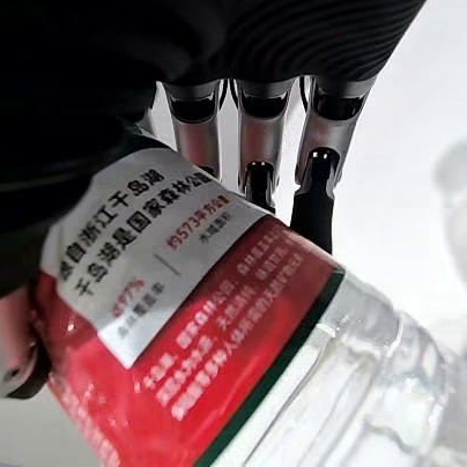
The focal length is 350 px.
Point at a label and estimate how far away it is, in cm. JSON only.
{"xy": [161, 397], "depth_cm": 6.7}
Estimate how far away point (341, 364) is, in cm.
7.1
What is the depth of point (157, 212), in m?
0.079
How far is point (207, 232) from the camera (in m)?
0.078
